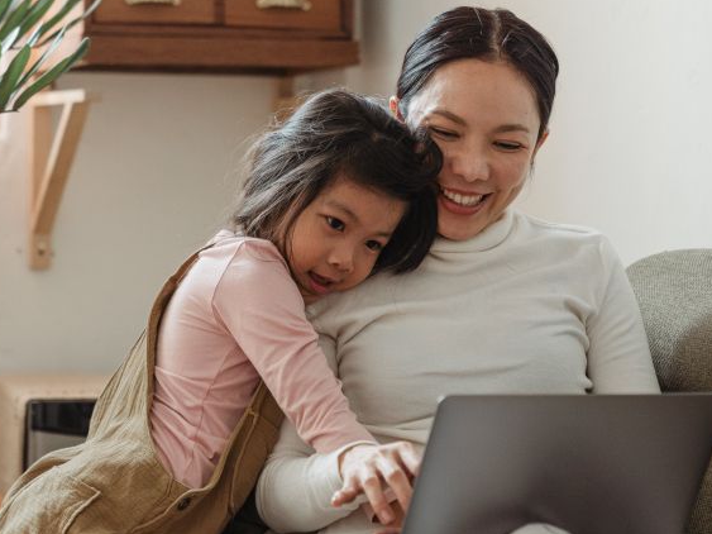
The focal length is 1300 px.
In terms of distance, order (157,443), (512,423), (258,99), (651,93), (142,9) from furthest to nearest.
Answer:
(258,99)
(142,9)
(651,93)
(157,443)
(512,423)

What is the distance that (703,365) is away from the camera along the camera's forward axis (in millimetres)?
1356

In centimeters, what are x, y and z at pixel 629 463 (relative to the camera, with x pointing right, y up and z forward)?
(23, -17, 110)

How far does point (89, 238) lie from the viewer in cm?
280

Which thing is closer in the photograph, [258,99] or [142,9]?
[142,9]

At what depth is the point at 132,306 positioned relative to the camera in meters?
2.85

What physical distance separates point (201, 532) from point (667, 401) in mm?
482

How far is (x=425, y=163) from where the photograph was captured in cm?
134

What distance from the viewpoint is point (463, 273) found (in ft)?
4.58

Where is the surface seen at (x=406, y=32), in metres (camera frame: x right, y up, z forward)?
(0.10, 0.47, 2.59)

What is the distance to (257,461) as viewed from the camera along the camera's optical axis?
129 cm

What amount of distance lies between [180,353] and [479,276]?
33 cm

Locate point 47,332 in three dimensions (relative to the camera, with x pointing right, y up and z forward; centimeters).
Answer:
(-66, -14, 277)

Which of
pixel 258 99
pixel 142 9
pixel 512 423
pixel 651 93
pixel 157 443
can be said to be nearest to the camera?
pixel 512 423

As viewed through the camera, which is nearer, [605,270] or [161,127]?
[605,270]

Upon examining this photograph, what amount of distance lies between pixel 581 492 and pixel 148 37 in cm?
162

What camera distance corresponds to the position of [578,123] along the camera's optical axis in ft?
6.78

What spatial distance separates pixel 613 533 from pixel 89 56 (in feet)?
5.24

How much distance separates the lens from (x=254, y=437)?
1293 mm

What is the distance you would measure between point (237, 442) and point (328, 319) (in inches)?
6.8

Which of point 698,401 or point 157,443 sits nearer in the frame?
point 698,401

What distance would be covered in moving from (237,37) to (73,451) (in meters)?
1.34

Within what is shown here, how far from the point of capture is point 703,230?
1.75 metres
